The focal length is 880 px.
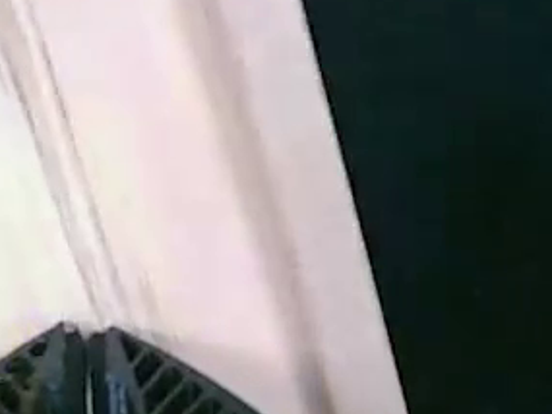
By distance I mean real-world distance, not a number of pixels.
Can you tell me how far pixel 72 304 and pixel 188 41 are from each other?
0.134 ft

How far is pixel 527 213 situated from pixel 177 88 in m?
0.056

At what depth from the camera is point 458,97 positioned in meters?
0.125

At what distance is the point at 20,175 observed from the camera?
11.6 centimetres

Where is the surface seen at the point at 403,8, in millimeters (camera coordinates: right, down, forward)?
(16, -26, 119)

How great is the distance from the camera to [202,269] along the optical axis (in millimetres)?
128

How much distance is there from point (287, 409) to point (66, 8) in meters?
0.070

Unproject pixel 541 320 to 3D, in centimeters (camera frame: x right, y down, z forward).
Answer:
(4.1, 1.8, 14.4)

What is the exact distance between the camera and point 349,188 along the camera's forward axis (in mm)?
127

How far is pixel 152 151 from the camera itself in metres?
0.120

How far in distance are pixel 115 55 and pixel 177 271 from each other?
1.28 inches

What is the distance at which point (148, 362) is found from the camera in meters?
0.116

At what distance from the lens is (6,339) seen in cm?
12.3

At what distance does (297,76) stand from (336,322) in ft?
0.122

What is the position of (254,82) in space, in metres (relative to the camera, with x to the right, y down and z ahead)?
(-0.003, -0.017, 0.118)

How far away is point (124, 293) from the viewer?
126 mm

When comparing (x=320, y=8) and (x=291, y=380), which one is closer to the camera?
(x=320, y=8)

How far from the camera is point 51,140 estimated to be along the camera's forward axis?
0.116 metres

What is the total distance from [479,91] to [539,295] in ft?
0.118
